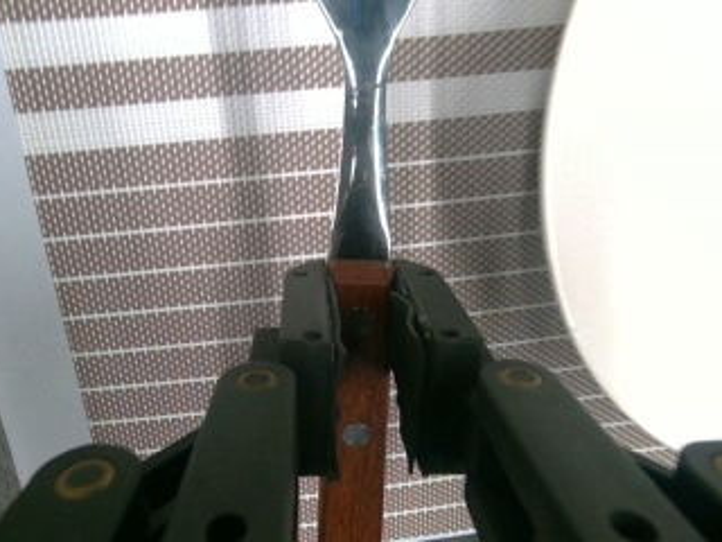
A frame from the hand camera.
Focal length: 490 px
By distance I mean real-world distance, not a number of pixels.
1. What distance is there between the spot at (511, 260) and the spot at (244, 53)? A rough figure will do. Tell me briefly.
Estimated: 11 cm.
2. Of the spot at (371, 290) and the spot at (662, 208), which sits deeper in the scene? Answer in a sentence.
The spot at (662, 208) is further away.
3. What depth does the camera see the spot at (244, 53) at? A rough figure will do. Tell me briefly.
Approximately 14 cm.
